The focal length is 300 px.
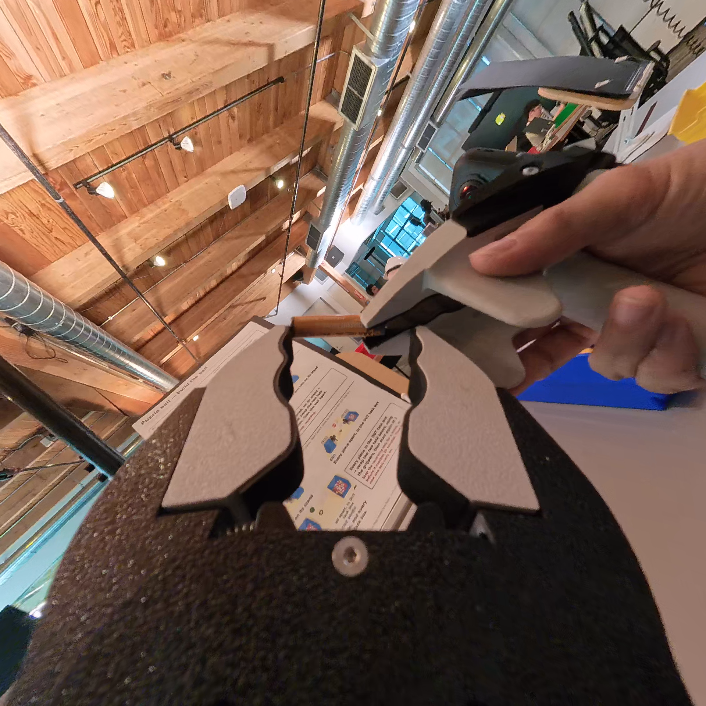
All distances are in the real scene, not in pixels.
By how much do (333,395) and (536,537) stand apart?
43.9 cm

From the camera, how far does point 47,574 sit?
14.992ft

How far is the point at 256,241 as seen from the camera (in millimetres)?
4744

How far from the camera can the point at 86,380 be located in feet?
11.122

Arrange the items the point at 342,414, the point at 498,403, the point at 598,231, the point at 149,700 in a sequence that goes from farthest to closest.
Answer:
the point at 342,414, the point at 598,231, the point at 498,403, the point at 149,700

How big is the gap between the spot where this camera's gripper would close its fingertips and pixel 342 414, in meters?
0.341

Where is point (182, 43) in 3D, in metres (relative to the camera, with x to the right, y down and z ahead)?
(-1.287, -2.329, 2.232)

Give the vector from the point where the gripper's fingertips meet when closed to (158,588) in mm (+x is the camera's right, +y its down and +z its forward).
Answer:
(-29, 47, -98)

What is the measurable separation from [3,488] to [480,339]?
6748mm

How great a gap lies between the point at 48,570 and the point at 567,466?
7.380m

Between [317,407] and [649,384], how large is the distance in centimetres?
40.4

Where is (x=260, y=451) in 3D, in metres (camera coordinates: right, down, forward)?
(-0.022, 0.023, 0.071)

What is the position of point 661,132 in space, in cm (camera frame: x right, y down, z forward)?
(83.6, -59.7, 80.3)

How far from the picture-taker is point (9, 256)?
2415mm

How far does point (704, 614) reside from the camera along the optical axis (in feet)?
0.633

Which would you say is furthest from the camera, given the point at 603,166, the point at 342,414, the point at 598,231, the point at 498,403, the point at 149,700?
the point at 342,414

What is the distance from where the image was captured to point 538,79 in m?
0.850

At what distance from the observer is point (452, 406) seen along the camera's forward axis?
0.083 metres

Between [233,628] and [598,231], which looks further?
[598,231]

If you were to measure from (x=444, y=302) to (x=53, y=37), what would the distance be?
9.954 ft

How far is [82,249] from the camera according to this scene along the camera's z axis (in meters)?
2.829

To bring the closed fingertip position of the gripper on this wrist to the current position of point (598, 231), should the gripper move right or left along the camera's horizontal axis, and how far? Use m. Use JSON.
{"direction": "right", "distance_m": 0.091}

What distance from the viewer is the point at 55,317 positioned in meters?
2.130

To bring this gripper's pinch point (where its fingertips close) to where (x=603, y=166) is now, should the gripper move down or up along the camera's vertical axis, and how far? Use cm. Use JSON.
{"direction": "up", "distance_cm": 7.5}

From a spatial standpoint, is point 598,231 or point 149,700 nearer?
point 149,700

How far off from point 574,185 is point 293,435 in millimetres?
154

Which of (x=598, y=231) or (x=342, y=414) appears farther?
(x=342, y=414)
